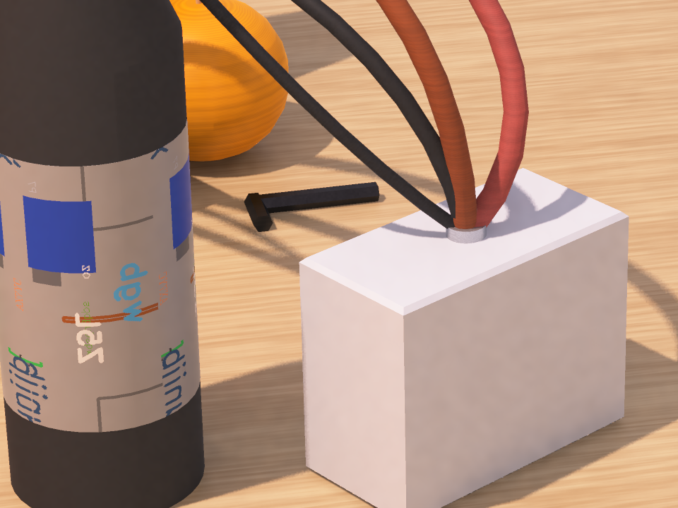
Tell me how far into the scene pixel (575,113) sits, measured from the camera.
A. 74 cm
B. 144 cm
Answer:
B.
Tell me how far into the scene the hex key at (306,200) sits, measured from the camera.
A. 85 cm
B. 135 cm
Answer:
B.
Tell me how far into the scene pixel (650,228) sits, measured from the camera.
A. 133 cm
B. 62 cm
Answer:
A.
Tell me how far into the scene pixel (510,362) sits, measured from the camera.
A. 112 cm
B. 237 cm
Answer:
A.
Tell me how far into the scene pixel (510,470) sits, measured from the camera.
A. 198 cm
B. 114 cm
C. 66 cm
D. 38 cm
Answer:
B.
